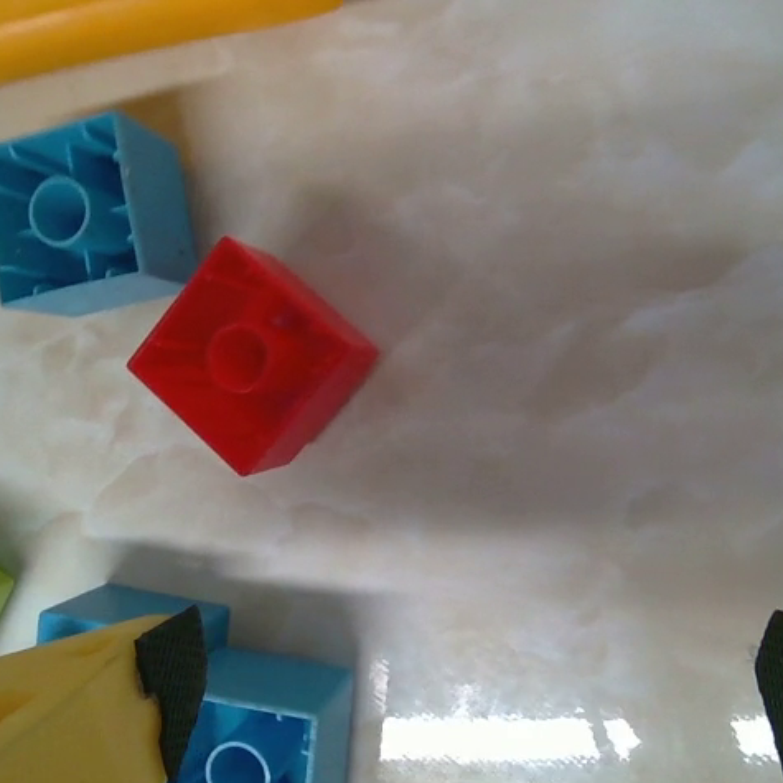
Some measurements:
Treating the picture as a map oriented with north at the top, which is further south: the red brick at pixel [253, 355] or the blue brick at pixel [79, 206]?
The red brick.
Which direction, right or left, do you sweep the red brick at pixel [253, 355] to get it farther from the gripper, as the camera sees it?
Left.
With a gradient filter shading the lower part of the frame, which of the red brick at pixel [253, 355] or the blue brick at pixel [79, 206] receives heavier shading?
The red brick.
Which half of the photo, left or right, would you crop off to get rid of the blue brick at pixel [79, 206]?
Left.
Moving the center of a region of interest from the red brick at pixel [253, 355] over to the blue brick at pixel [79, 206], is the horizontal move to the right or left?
Left.
